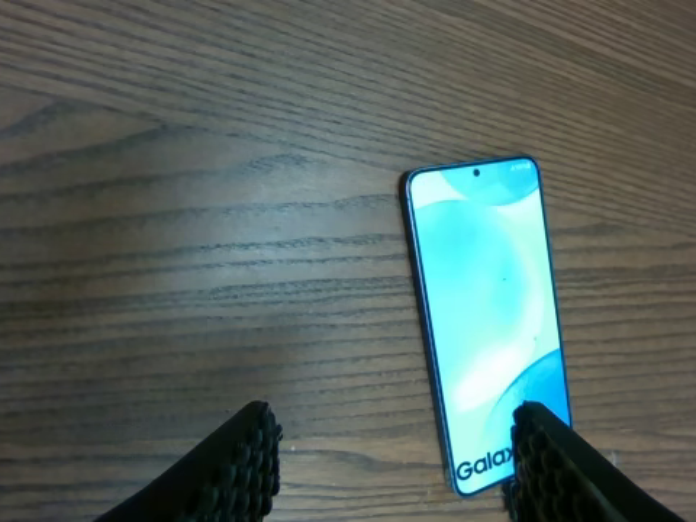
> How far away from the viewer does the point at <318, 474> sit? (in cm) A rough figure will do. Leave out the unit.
21
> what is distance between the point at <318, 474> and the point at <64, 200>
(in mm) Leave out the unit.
149
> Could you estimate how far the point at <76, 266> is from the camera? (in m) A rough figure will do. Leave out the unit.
0.18
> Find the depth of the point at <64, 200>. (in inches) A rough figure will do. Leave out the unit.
7
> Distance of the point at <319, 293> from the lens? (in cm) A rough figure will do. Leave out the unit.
21
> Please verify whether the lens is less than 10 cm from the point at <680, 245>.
nope
